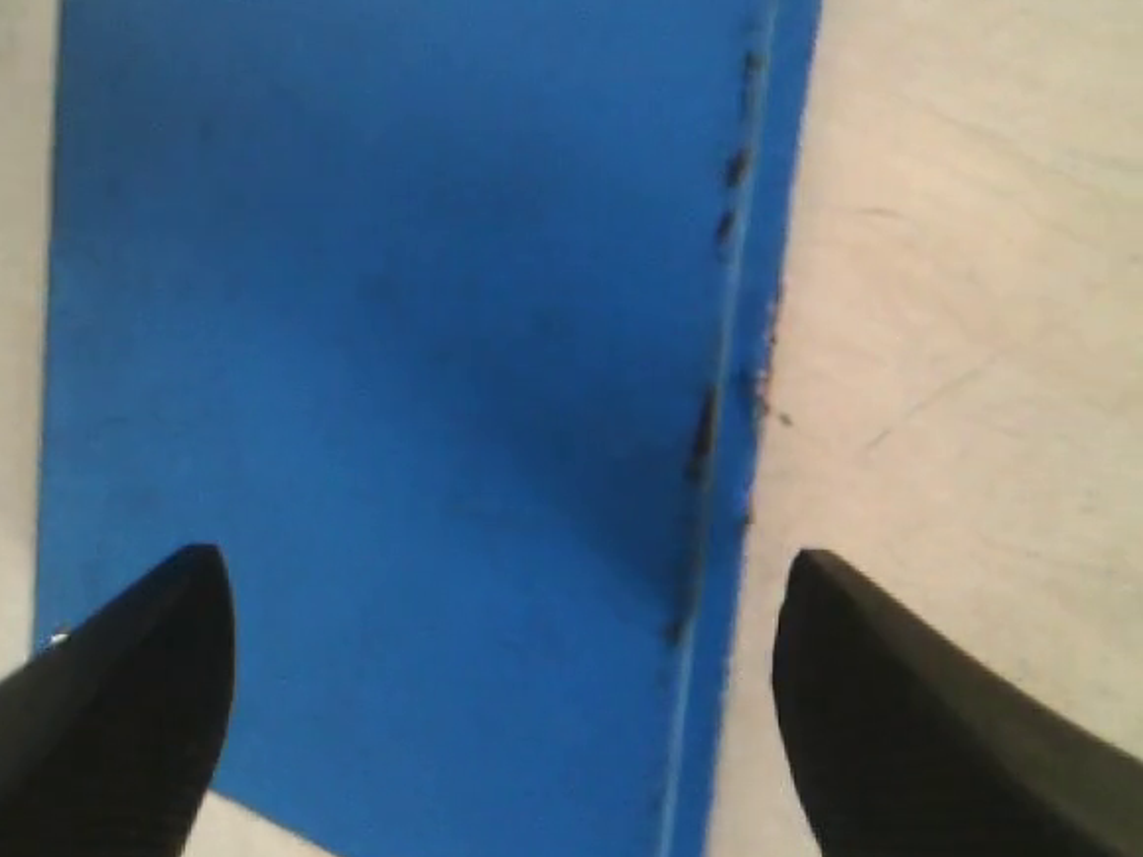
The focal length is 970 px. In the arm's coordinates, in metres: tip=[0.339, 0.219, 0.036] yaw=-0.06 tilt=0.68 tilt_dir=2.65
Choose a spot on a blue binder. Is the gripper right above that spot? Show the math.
Blue binder: at (422, 199)
Where the gripper would land: (664, 538)
Gap right in the image: about -0.051 m
Gap up in the image: about 0.055 m
Image right, in the arm's axes = (cos(yaw), sin(yaw)) = (cos(-0.06), sin(-0.06)) = (0.998, -0.060)
Image up, in the arm's axes = (-sin(yaw), cos(yaw)) = (0.060, 0.998)
Move = gap right * image right + gap up * image up = -0.051 * (0.998, -0.060) + 0.055 * (0.060, 0.998) = (-0.048, 0.058) m
Target = tip + move = (0.339, 0.219) + (-0.048, 0.058) = (0.291, 0.277) m
Length of the move = sqrt((-0.048)^2 + 0.058^2) = 0.075 m
Lined up (within 0.02 m)? 0.075 >= 0.02, so no
